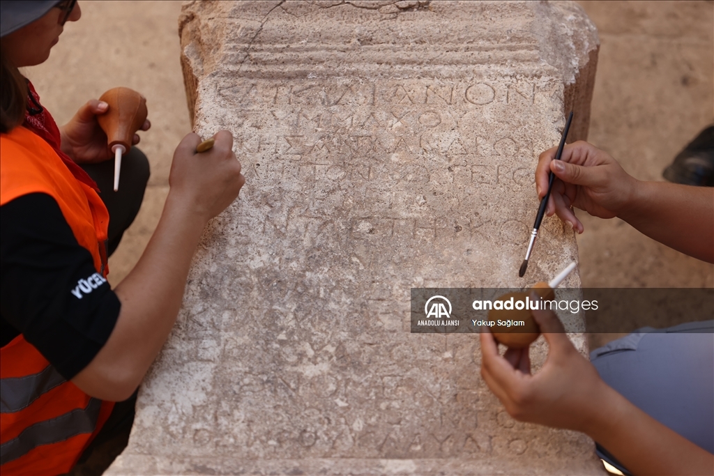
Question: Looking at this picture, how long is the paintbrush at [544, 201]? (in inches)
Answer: ~7.3 in

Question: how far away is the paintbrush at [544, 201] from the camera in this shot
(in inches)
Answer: ~42.7 in

